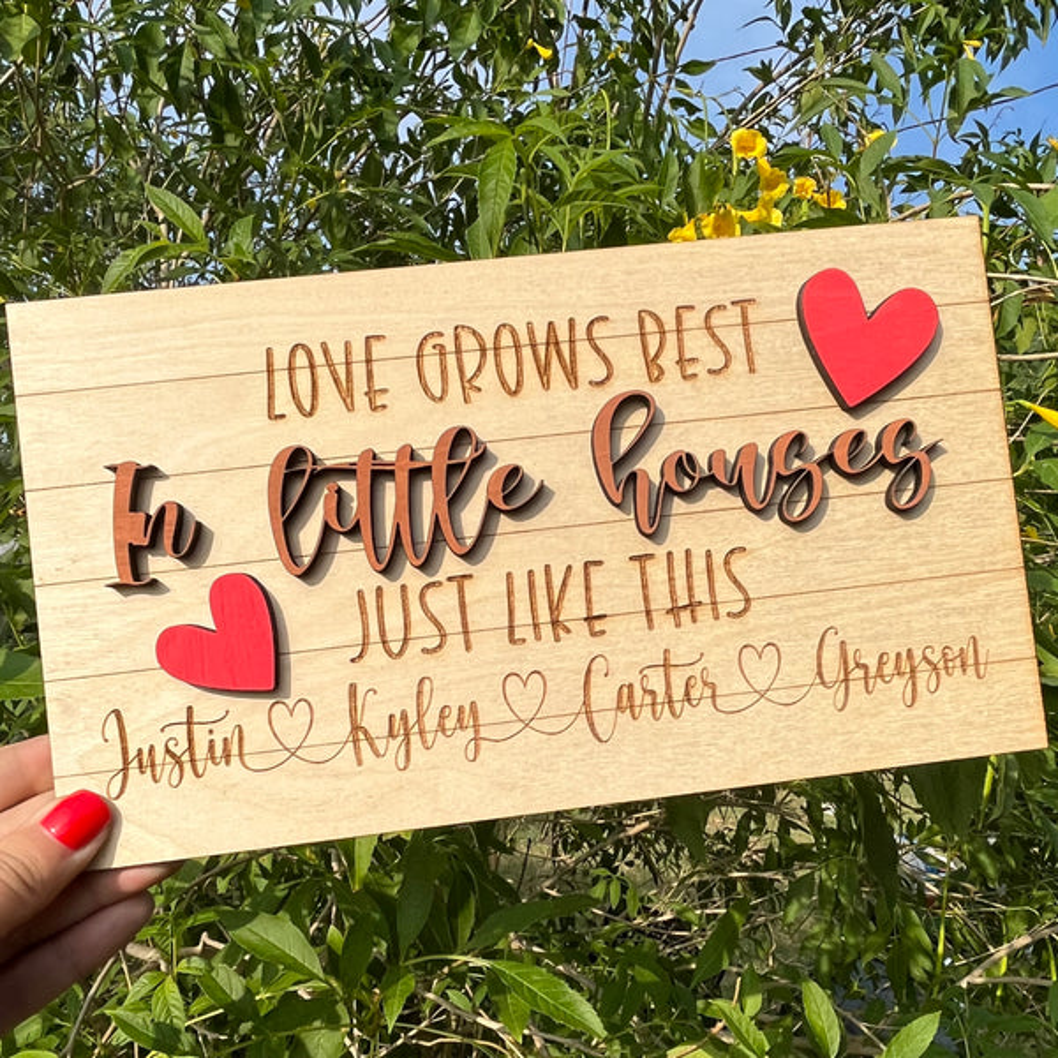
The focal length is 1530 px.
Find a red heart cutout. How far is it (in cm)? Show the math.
Pixel: (863, 334)
Edges: (797, 318), (928, 350)
Span in the image = sqrt((928 - 797)^2 + (350 - 318)^2) = 135 px
Physical span: about 3.4 cm
Distance = focal length * physical span / span in the image = 1530 * 3.4 / 135 = 38.5 cm
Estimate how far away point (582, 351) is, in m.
0.38
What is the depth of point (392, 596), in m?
0.38
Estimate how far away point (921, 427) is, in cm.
38.9
